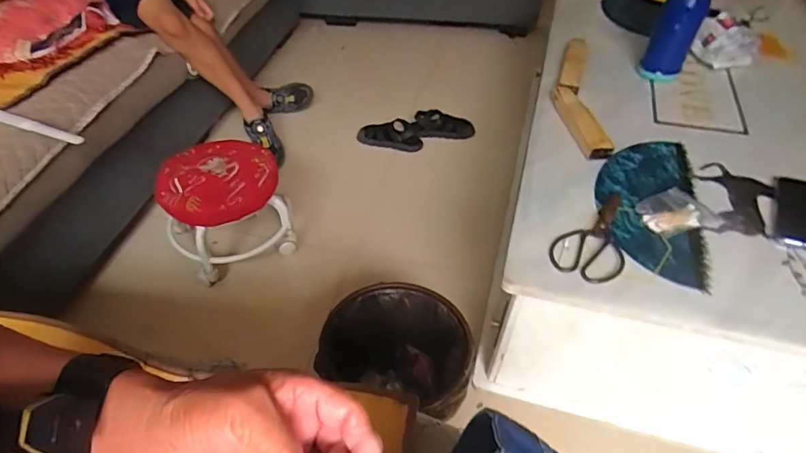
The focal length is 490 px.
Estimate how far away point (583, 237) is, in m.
0.735
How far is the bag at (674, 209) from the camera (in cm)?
75.9
